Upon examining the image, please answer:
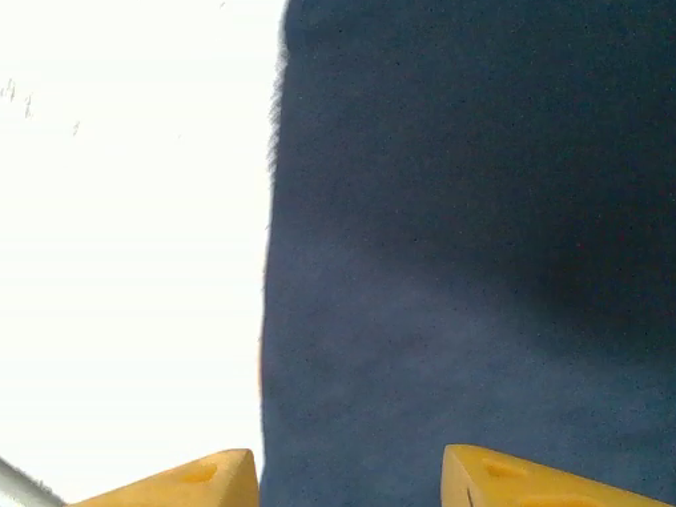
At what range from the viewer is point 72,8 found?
19.7cm

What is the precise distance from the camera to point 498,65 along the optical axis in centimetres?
14.0

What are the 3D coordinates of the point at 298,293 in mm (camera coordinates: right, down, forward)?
(-13, 13, 169)

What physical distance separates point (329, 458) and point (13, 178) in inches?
6.75

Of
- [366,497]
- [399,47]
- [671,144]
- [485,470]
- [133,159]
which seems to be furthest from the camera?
[133,159]

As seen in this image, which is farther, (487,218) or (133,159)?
(133,159)

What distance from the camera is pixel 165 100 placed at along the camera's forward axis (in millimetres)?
185

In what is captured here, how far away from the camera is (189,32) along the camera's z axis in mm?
178

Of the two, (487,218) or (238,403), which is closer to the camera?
(487,218)

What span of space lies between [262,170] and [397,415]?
0.298 ft

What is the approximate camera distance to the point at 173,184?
0.617 ft

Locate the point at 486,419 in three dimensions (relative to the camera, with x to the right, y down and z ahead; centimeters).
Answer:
(4.4, 5.0, 15.3)

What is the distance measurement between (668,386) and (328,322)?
0.097 m

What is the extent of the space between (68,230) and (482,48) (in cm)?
17.0

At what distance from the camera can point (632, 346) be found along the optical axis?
0.136 meters

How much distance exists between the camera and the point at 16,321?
22.4 cm

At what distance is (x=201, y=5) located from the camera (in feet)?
0.574

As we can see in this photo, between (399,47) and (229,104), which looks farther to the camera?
(229,104)

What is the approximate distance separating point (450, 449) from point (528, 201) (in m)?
0.079

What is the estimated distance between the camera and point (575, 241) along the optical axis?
0.454ft

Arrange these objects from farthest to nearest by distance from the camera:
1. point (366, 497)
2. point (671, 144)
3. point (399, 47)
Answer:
point (366, 497) > point (399, 47) > point (671, 144)

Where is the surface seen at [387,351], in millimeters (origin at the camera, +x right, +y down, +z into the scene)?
(16, 31, 161)
